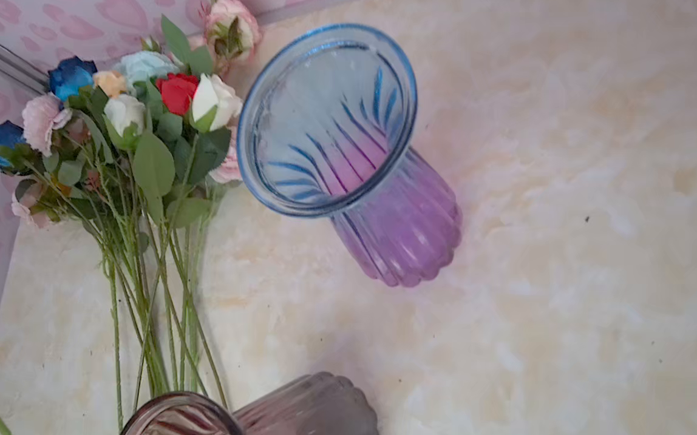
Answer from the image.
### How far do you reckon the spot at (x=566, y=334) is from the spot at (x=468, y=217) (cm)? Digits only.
12

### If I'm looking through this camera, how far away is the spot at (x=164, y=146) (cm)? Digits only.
45

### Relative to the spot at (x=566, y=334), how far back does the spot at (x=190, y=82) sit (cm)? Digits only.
14

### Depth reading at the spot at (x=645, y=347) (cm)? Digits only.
32

